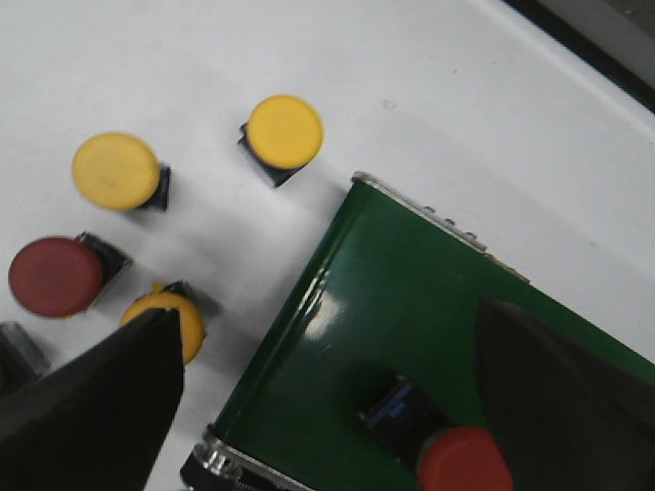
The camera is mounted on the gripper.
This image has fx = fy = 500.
1. Taking the red button at pixel (55,273) as the fixed target, in which direction, right or left, must the yellow button at pixel (285,127) travel within the frame?
Left.
2. To put the red button at pixel (55,273) at the yellow button at pixel (285,127), which way in the frame must it move? Answer with up or down.
Up.
3. Does the yellow button at pixel (285,127) have a width above 2 cm? Answer yes or no.
Yes.
